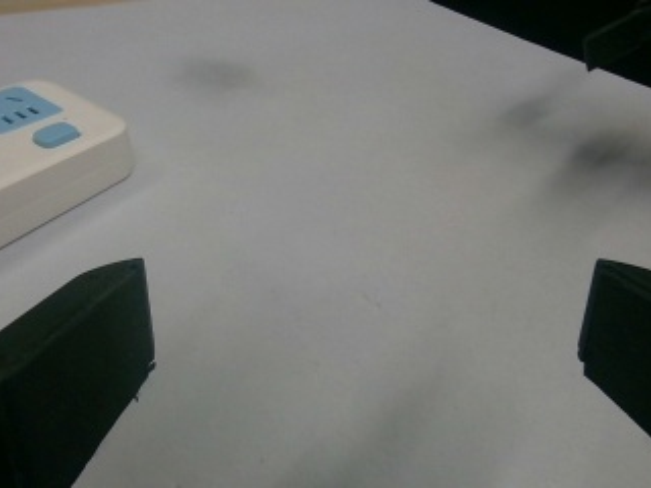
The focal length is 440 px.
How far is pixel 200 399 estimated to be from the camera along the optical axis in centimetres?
15.6

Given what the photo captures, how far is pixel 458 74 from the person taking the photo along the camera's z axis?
418mm

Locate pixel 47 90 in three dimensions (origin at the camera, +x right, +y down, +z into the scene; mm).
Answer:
(-144, -80, 225)

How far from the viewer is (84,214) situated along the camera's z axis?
0.208 meters

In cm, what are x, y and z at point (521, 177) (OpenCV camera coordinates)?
(13.6, -4.6, 30.4)

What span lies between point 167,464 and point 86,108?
0.574ft

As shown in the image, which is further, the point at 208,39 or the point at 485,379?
the point at 208,39

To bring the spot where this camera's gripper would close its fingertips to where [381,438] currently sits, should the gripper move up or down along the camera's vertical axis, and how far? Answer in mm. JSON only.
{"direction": "down", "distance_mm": 63}

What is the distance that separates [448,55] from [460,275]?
0.312m

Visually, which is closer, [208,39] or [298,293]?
[298,293]

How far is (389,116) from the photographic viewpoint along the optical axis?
13.06 inches

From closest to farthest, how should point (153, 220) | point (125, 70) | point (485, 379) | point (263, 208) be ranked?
point (485, 379) → point (153, 220) → point (263, 208) → point (125, 70)

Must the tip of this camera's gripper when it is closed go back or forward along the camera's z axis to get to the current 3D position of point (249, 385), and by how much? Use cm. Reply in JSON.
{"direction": "forward", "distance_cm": 5.0}

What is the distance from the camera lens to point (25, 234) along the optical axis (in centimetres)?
19.2

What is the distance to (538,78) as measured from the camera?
0.448 meters

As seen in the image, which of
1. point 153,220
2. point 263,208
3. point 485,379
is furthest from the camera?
point 263,208

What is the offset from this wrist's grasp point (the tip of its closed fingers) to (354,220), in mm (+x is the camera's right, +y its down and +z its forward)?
(6, -19, 127)

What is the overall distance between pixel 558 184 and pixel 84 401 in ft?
1.045

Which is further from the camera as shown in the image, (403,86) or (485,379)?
(403,86)

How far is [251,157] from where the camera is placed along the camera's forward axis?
264 mm

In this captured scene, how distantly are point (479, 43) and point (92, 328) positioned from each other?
53.2 cm

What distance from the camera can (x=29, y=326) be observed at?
6.3cm

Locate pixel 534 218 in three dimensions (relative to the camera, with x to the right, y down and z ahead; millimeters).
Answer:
(128, -16, 270)

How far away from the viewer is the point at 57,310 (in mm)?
67

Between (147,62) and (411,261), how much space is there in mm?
250

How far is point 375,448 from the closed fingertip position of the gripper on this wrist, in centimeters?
7.8

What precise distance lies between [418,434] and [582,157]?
0.923ft
